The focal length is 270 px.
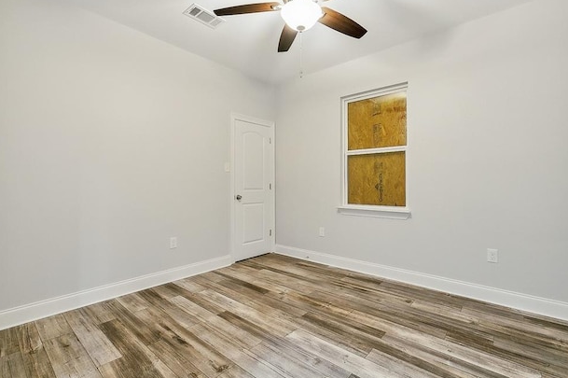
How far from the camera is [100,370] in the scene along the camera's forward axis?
1.63m

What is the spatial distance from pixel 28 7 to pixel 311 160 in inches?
126

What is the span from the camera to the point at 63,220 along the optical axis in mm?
2391

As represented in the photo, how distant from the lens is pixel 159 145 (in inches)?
119

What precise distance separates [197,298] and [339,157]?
238 cm

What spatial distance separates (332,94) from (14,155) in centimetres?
334

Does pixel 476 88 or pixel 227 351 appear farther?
pixel 476 88

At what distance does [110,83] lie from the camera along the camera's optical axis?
265cm

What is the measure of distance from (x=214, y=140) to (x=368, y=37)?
2.19 m

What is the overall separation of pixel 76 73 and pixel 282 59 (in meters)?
2.19

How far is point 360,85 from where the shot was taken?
11.0ft

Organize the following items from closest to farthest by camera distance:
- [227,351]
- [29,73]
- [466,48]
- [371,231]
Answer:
[227,351] → [29,73] → [466,48] → [371,231]

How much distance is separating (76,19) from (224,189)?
2.25m

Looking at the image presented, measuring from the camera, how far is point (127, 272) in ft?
9.16

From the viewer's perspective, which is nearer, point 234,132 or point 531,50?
point 531,50

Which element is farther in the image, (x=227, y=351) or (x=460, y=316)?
(x=460, y=316)

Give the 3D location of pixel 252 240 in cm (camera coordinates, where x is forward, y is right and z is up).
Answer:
(405, -48, -77)

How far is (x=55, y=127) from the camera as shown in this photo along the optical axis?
2.34m

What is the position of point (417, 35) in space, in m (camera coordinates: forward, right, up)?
(2.85, 1.43, 1.65)

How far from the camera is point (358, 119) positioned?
348 cm

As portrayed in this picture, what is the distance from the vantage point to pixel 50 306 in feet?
7.59

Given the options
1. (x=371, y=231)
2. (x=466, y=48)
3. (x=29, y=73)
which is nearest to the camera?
(x=29, y=73)

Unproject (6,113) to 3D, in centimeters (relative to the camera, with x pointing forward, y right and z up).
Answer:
(212, -218, 60)
